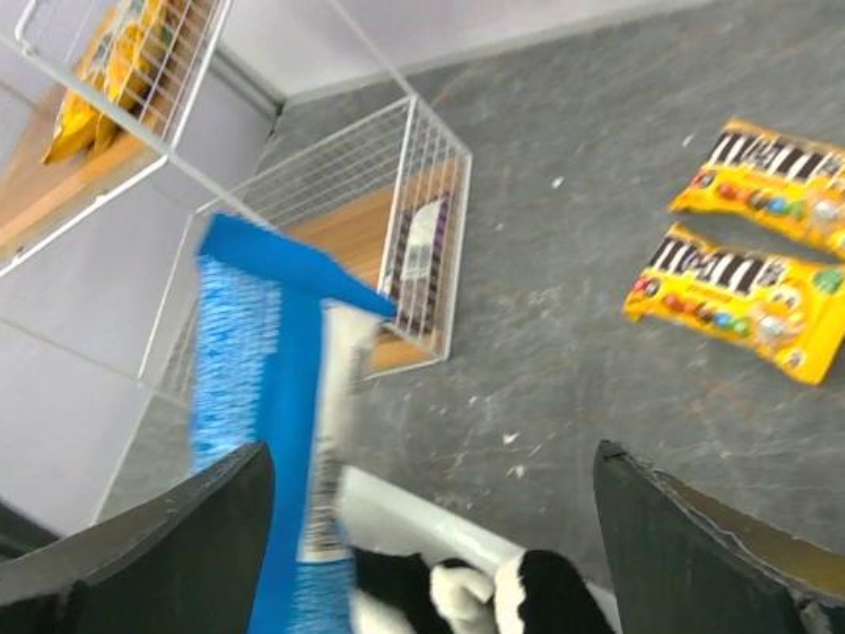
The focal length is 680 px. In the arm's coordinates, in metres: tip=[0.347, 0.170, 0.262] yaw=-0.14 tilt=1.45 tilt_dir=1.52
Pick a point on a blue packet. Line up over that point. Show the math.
Blue packet: pixel (291, 315)
Where the gripper would land: (741, 628)
Gap right in the picture ≈ -0.045 m
Gap up in the picture ≈ 0.053 m
Picture right, in the arm's axes = (cos(yaw), sin(yaw)) = (cos(-0.14), sin(-0.14)) = (0.990, -0.140)
Picture up, in the arm's axes = (-sin(yaw), cos(yaw)) = (0.140, 0.990)
Move = gap right × picture right + gap up × picture up = -0.045 × (0.990, -0.140) + 0.053 × (0.140, 0.990) = (-0.037, 0.059) m
Goal = tip + move = (0.347, 0.170) + (-0.037, 0.059) = (0.310, 0.229) m
Length of the move = √((-0.037)² + 0.059²) = 0.070 m
Lined up already (within 0.02 m)? 0.070 ≥ 0.02, so no
